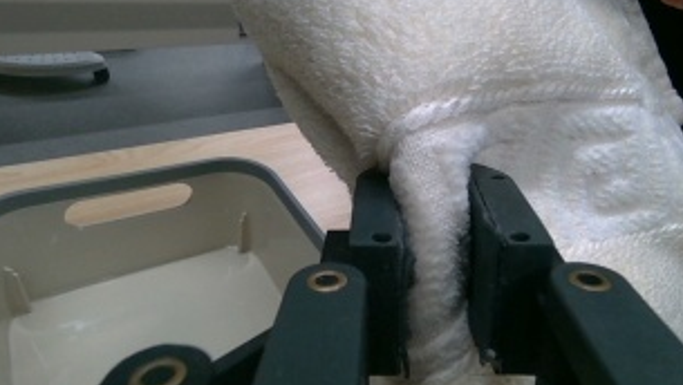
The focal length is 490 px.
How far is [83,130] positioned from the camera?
1561 mm

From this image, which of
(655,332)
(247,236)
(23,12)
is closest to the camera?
(655,332)

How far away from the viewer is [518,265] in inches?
2.92

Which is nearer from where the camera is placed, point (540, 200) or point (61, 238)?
point (540, 200)

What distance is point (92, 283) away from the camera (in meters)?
0.377

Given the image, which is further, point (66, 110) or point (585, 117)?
point (66, 110)

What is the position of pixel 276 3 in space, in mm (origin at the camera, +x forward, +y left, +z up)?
(95, 13, 37)

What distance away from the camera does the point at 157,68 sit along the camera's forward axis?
6.531 ft

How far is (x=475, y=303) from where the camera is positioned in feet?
0.282

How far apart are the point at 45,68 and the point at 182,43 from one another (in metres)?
0.545

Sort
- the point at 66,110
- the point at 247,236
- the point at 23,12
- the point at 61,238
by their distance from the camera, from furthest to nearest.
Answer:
the point at 66,110 > the point at 23,12 > the point at 247,236 > the point at 61,238

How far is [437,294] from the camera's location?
8.9 cm

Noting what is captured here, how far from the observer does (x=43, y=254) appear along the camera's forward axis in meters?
0.346

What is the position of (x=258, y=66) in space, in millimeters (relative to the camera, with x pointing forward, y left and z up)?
(2148, 357, 555)

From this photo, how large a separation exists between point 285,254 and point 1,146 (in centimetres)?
142.1

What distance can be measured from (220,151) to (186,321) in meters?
0.236

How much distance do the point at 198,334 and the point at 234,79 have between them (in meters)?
1.768

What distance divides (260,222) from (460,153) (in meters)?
0.316

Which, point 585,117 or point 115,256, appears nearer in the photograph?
point 585,117

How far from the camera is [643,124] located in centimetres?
11.8

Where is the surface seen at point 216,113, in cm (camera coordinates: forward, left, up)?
(175.4, 43.9, 28.3)

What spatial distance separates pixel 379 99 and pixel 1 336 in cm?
32.7

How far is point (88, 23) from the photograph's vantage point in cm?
130.2
